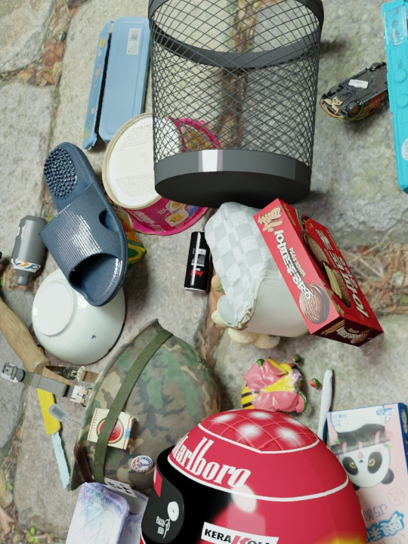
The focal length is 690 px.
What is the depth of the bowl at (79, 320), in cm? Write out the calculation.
Edges: (59, 269), (59, 359)
Real size across the view ≈ 13.3 cm
Size in the image = 359 − 269 = 90 px
Distance = focal length × real size / size in the image = 690 × 13.3 / 90 = 102.0 cm
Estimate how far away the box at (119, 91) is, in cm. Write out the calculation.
Edges: (125, 16), (106, 143)
Real size across the view ≈ 19.9 cm
Size in the image = √((125 − 106)² + (143 − 16)²) = 128 px
Distance = focal length × real size / size in the image = 690 × 19.9 / 128 = 107.3 cm
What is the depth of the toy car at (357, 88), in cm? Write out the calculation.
Edges: (319, 105), (386, 66)
Real size across the view ≈ 9.5 cm
Size in the image = √((386 − 319)² + (105 − 66)²) = 78 px
Distance = focal length × real size / size in the image = 690 × 9.5 / 78 = 84.0 cm
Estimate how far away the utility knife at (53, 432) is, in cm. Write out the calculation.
Edges: (45, 390), (66, 488)
Real size across the view ≈ 14.9 cm
Size in the image = √((66 − 45)² + (488 − 390)²) = 100 px
Distance = focal length × real size / size in the image = 690 × 14.9 / 100 = 102.8 cm
